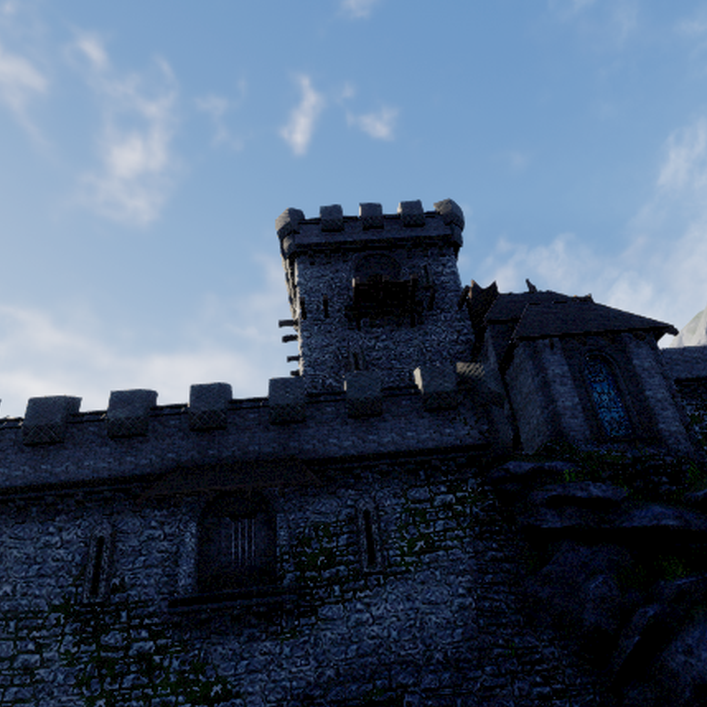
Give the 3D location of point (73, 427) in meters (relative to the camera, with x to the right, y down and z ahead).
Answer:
(-10.61, 2.90, 20.35)

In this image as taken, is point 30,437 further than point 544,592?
Yes

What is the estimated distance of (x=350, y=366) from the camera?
93.0 feet

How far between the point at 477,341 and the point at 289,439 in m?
12.5

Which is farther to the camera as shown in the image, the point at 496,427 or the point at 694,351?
the point at 694,351

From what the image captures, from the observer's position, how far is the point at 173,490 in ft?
59.9

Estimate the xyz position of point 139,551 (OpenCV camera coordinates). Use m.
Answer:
(-7.43, 6.94, 18.25)

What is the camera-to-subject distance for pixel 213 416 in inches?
791

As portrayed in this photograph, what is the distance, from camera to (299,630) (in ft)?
55.3

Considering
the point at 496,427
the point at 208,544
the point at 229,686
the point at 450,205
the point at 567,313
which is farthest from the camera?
the point at 450,205

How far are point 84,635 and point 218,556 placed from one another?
4633 mm

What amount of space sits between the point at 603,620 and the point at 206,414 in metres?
15.3

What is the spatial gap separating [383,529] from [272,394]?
21.6ft

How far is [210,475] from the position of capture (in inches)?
744

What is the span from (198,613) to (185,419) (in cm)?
704

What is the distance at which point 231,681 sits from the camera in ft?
52.8

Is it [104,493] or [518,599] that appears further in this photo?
[104,493]

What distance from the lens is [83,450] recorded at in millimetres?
19835

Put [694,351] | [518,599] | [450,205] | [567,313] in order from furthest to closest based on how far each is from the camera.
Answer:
[694,351] > [450,205] > [567,313] > [518,599]

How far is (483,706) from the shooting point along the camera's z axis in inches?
601

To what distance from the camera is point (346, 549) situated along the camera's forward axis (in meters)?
18.2

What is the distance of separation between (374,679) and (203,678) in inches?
212

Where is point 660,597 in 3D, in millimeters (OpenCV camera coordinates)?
(9380, 7486, 15308)
